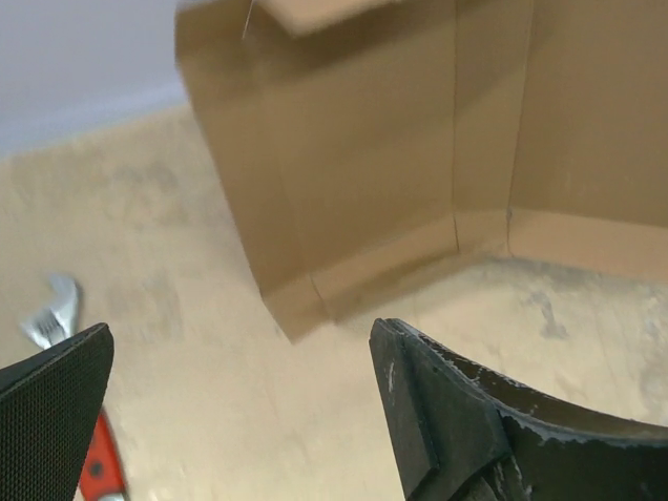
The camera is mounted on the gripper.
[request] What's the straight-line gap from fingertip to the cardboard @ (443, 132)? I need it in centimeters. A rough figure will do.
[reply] 35 centimeters.
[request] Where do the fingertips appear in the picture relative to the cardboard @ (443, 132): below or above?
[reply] Below.
